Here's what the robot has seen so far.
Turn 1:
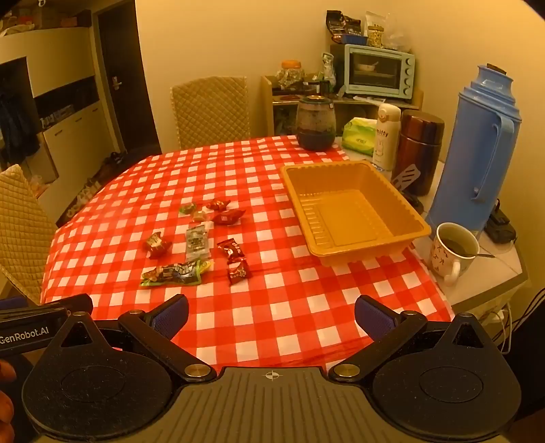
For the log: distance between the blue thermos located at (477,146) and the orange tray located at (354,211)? about 29.0 cm
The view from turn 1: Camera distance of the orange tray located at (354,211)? about 51.7 cm
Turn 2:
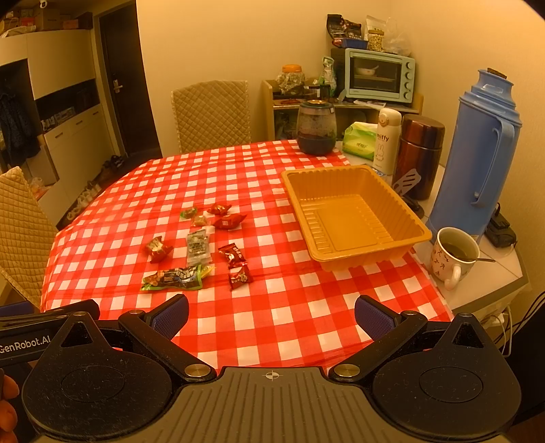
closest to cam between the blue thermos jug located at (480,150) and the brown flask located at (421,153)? the blue thermos jug
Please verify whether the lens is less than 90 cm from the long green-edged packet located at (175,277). yes
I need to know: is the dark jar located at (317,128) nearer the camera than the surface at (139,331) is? no
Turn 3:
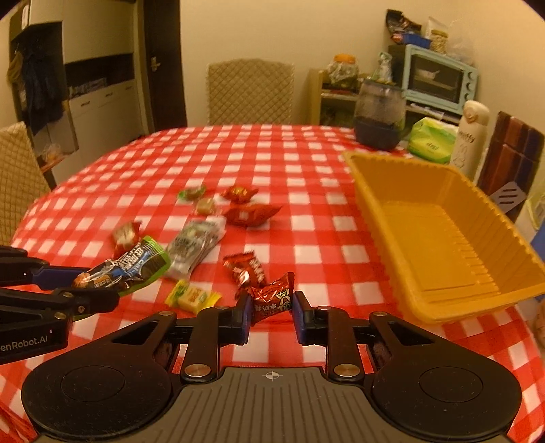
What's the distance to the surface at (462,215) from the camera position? about 30.3 cm
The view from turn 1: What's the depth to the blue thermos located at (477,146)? about 28.6 cm
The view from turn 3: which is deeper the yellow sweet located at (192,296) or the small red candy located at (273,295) the yellow sweet
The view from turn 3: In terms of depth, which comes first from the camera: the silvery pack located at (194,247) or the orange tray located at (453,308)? the orange tray
